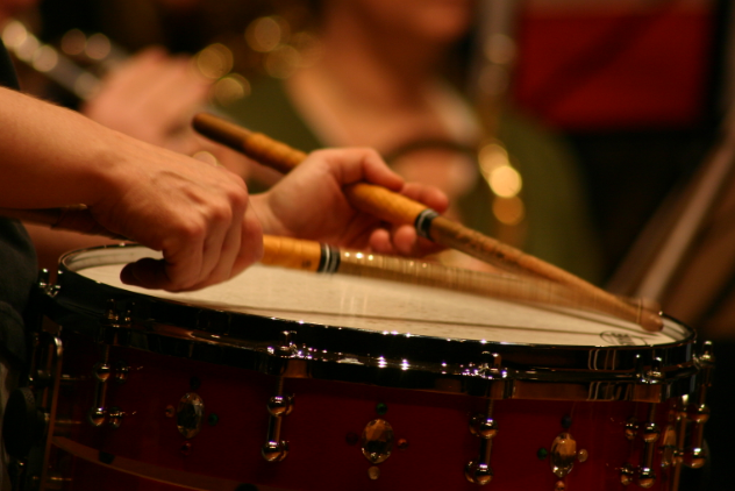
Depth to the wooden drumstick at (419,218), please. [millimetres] 731
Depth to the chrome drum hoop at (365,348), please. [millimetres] 587
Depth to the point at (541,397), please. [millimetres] 595
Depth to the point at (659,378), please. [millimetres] 613
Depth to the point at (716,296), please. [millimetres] 1031
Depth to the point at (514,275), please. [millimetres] 705
